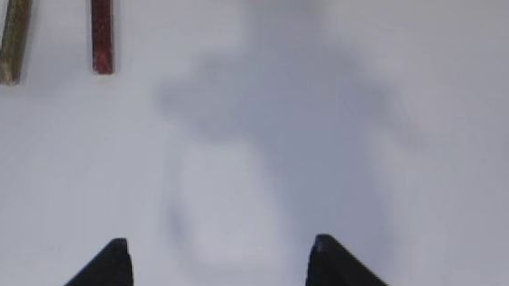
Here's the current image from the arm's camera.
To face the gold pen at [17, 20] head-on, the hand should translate 14.2cm to the left and 2.9cm up.
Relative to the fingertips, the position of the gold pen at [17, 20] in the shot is higher.
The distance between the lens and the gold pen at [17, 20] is 32.7cm.
